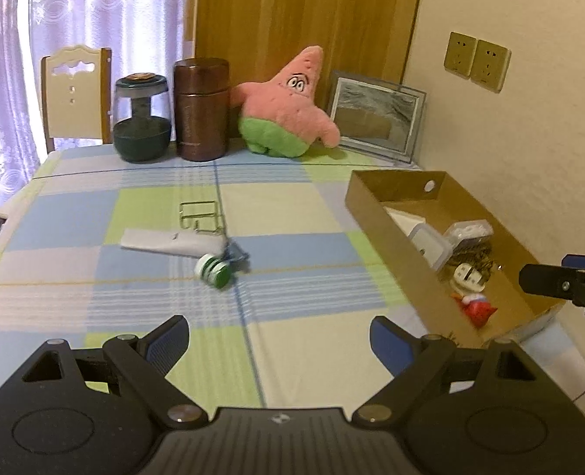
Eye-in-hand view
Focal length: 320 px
The spot at 225,98 appears at a camera distance of 56.9cm.
Comparing how far the spot at 241,267 and the spot at 200,169 are from the camera, the nearer is the spot at 241,267.
Of the spot at 12,192 and the spot at 438,1, the one nearer the lens is the spot at 438,1.
The camera sees the spot at 117,129 at a depth of 54.0cm.
Looking through the camera, the spot at 236,203 is about 51.0cm away.
